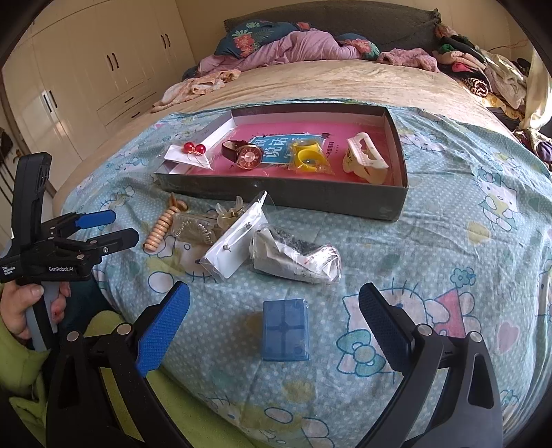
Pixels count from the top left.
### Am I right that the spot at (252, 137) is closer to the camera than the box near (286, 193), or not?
No

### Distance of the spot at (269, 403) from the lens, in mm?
114

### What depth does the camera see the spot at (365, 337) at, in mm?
127

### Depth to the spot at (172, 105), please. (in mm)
876

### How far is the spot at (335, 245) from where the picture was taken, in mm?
184

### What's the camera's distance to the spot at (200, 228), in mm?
207

